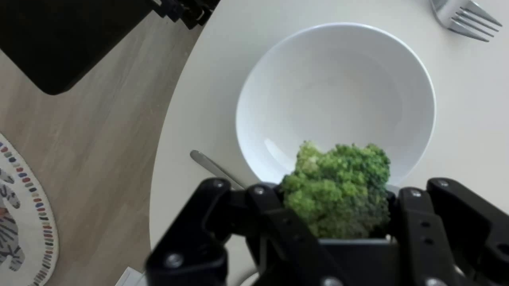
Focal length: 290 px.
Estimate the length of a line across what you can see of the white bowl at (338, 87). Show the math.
True size ≈ 17.9 cm
Opposite edges: (238, 102), (435, 104)
Size in the image = √((435 - 238)² + (104 - 102)²) = 197 px
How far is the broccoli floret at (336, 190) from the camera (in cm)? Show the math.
True size ≈ 4.4 cm
Opposite edges: (281, 188), (384, 192)
Size in the image = √((384 - 281)² + (192 - 188)²) = 103 px
Distance from the camera = focal length · true size / size in the image = 290 · 4.4 / 103 = 12.4 cm
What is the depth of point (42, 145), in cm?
130.1
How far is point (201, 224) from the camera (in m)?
0.10
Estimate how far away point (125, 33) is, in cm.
32.8
